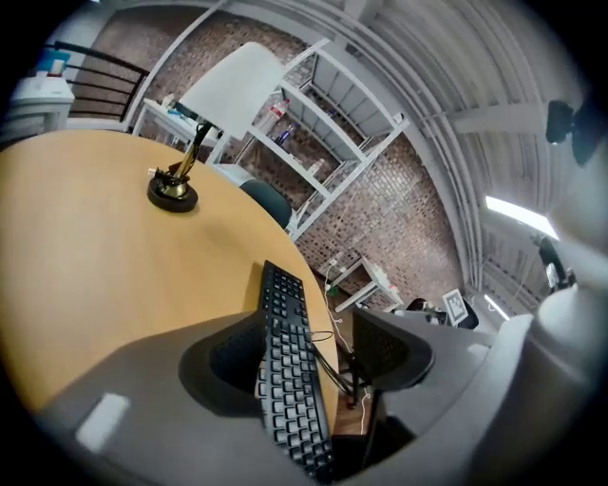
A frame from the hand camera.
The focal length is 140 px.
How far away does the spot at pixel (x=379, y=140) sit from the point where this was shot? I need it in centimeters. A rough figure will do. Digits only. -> 142
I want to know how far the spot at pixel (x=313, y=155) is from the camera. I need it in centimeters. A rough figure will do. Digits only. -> 149
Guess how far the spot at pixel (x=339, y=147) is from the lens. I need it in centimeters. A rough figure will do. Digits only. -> 122
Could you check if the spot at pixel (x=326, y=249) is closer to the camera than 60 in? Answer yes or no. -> No.
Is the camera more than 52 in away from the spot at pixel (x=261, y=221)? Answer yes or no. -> No.
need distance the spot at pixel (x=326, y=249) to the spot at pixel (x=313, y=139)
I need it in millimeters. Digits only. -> 1422
